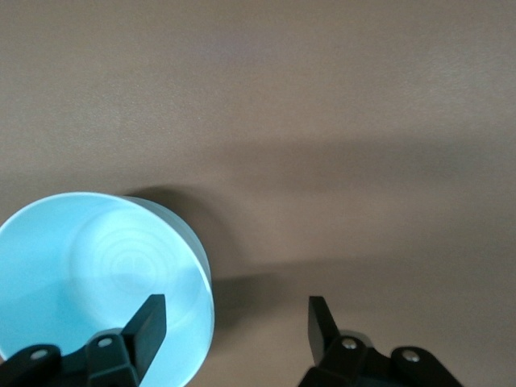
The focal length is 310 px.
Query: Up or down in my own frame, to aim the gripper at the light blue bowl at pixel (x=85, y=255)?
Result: You'd move up.
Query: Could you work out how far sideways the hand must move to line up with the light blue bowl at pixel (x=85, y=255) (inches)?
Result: That's 3.7in left.
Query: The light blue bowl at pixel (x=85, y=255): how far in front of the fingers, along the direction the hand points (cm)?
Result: Roughly 2.6cm ahead of the tips.
